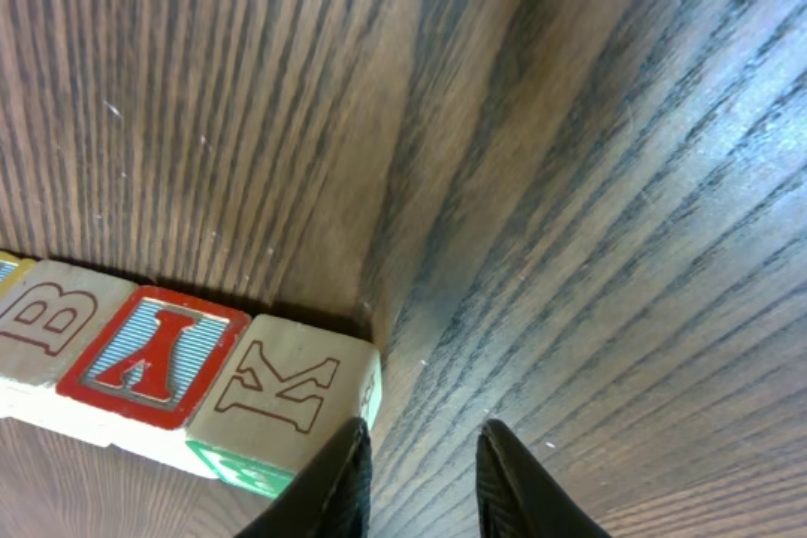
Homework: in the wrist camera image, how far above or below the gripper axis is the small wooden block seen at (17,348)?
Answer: 1.0cm up
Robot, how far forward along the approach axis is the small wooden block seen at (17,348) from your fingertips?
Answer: 1.7cm
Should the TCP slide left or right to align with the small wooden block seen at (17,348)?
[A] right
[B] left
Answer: [B]
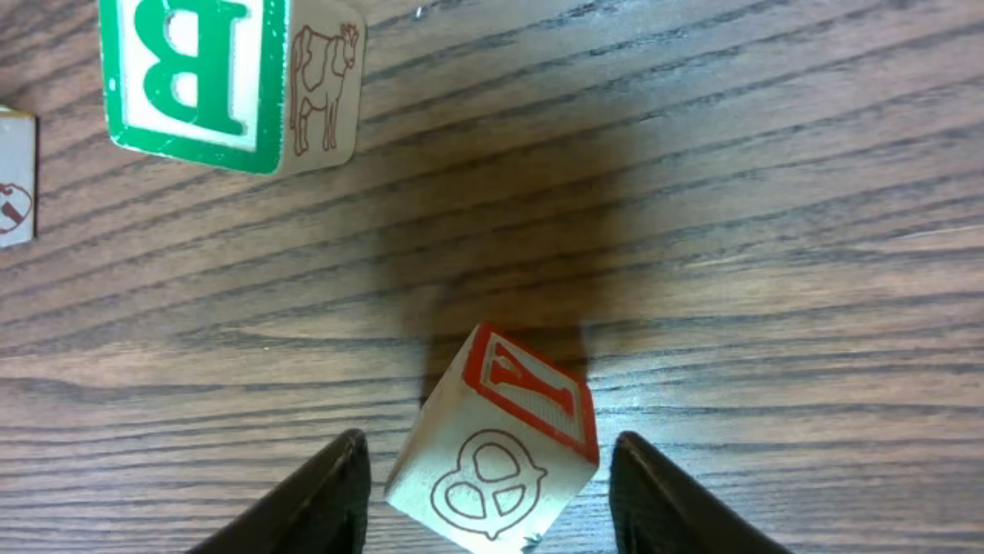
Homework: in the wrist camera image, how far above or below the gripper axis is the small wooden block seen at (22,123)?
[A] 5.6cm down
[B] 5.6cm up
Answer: [B]
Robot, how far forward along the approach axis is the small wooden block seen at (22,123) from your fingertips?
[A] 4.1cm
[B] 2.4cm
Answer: [A]
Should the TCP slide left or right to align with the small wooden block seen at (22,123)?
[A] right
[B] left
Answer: [B]
